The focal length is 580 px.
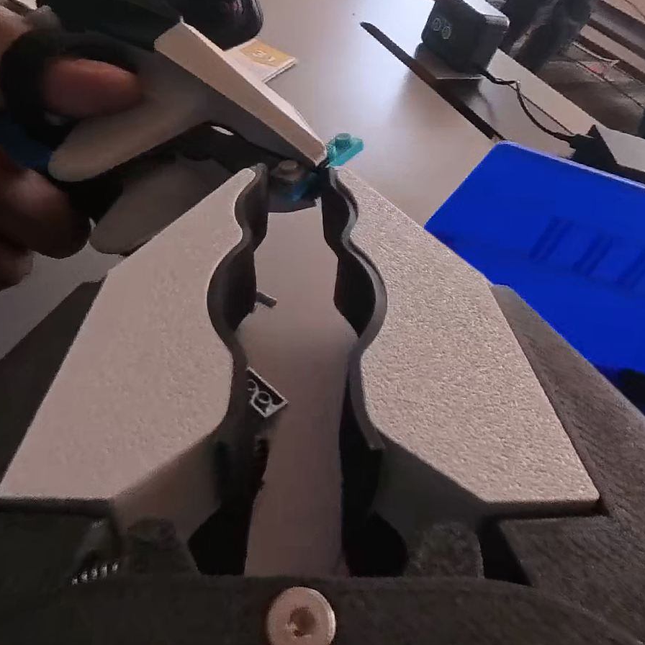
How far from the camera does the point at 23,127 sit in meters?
0.169

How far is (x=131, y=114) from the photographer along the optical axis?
0.161m

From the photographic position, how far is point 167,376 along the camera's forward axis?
0.080 meters

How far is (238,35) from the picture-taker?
0.853 ft

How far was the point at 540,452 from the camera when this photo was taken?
2.94 inches

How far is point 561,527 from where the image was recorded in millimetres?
69

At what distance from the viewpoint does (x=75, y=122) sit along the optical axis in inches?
6.52

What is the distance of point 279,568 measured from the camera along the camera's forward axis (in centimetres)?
21.4
